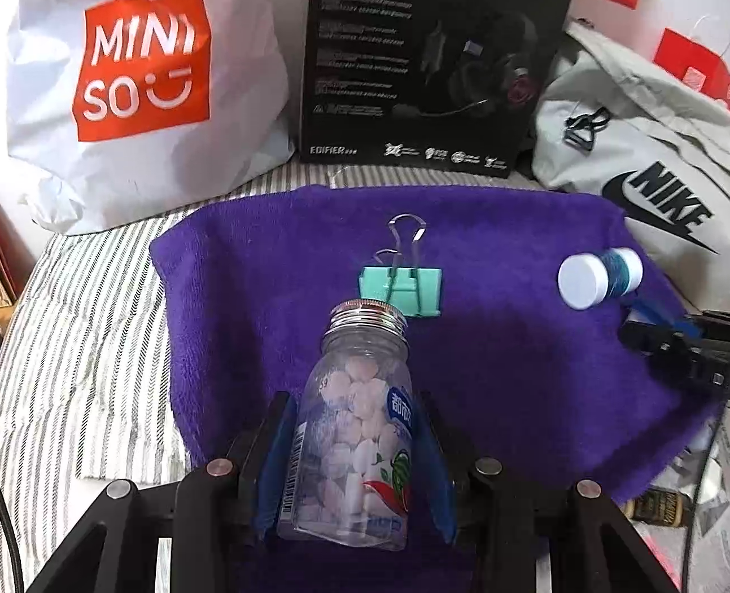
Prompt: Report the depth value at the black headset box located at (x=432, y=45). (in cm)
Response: approx. 20.7 cm

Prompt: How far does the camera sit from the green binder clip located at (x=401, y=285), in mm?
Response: approx. 177 mm

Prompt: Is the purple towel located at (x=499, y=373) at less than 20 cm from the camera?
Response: yes

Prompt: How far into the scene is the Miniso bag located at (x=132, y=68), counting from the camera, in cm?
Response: approx. 11.8 cm

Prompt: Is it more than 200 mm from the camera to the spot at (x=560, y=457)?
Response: no

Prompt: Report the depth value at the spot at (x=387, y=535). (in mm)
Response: approx. 68 mm

